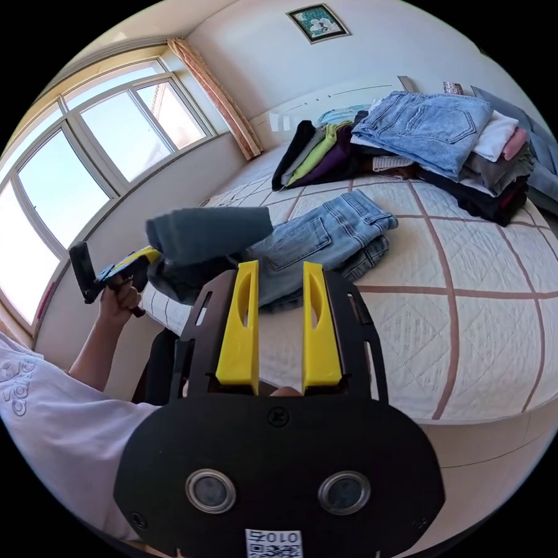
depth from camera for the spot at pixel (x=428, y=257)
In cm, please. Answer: 22.2 centimetres
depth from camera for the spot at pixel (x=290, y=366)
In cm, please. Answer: 23.4 centimetres
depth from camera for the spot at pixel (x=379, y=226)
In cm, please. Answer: 24.7 centimetres
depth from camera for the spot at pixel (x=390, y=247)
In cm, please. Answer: 26.9 centimetres
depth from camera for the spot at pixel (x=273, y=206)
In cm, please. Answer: 60.2 centimetres
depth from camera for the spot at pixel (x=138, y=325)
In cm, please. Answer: 102.3 centimetres
